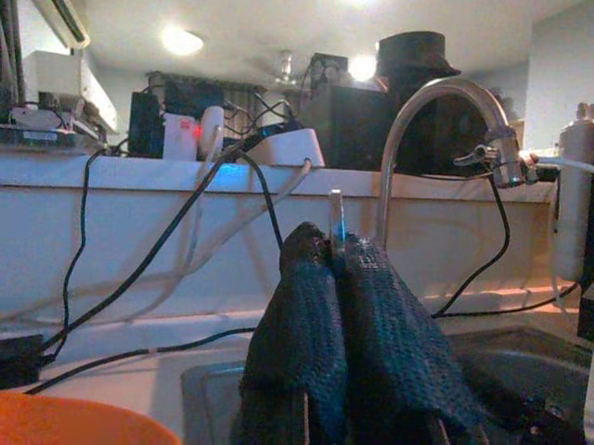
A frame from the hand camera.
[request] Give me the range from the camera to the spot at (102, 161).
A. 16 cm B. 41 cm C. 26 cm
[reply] B
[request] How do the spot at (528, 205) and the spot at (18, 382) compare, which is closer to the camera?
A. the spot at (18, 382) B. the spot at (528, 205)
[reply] A
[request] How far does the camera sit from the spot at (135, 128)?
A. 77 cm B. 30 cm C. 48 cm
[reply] C
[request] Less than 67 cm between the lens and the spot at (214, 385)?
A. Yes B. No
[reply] A
